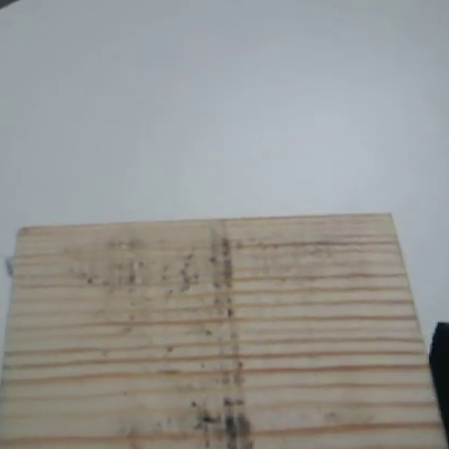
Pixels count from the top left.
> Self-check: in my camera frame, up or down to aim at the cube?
up
